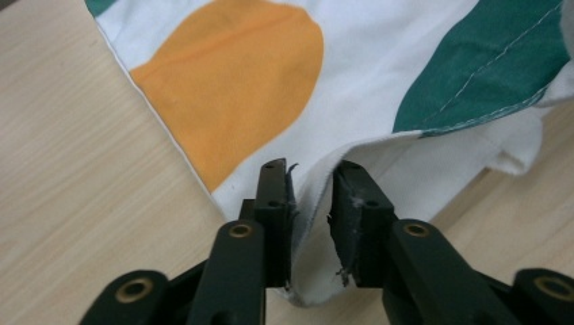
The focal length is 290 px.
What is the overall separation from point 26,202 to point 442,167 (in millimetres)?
268

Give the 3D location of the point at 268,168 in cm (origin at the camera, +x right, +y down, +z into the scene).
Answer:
(-0.7, 0.2, 10.9)

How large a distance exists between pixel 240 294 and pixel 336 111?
134mm

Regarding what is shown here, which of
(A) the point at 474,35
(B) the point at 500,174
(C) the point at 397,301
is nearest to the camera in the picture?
(C) the point at 397,301

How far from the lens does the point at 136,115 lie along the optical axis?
0.220 meters

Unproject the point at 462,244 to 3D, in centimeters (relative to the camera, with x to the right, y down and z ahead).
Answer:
(7.6, 3.5, 12.6)

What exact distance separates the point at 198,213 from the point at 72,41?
0.268m

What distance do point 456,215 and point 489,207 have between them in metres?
0.022

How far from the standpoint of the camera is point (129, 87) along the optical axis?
0.238m

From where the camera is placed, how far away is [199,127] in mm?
188

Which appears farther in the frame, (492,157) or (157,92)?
(157,92)

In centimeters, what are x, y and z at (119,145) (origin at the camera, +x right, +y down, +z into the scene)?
(-12.0, -1.2, 21.0)

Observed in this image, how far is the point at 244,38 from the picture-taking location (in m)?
0.208

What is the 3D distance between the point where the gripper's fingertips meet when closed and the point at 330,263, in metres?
0.037

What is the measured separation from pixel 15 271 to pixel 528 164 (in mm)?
284

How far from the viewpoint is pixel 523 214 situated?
125 mm

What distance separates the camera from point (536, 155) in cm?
12.1

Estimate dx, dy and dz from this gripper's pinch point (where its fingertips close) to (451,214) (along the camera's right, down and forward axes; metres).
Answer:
(0.057, 0.014, 0.005)

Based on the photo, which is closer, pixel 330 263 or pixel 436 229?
pixel 436 229

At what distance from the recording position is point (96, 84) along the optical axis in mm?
254

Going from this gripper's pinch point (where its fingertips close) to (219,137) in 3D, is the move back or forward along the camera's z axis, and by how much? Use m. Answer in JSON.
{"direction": "forward", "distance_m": 0.067}

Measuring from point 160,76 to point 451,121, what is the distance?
0.633 ft

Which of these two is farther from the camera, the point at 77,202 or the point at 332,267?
the point at 77,202

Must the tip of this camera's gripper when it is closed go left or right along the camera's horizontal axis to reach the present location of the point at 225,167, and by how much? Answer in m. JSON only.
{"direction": "left", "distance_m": 0.046}

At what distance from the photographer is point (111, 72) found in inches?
10.08

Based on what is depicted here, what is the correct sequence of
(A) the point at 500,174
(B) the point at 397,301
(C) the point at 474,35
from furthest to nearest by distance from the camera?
(C) the point at 474,35 > (A) the point at 500,174 > (B) the point at 397,301

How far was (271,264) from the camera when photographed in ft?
0.255
